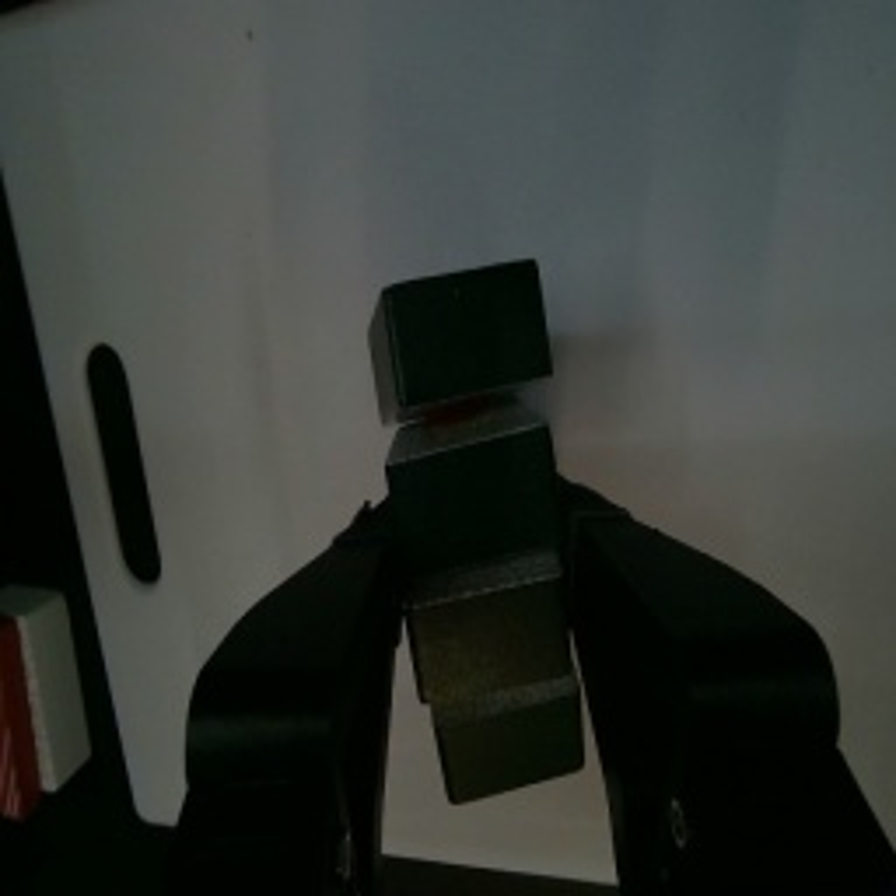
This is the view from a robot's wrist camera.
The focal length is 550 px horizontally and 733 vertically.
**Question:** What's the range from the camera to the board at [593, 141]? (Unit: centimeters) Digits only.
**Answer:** 16.8

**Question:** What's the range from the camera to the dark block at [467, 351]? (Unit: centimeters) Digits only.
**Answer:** 11.2

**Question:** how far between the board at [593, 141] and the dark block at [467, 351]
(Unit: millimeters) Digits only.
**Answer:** 89

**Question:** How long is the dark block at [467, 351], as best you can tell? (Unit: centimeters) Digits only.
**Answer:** 3.2

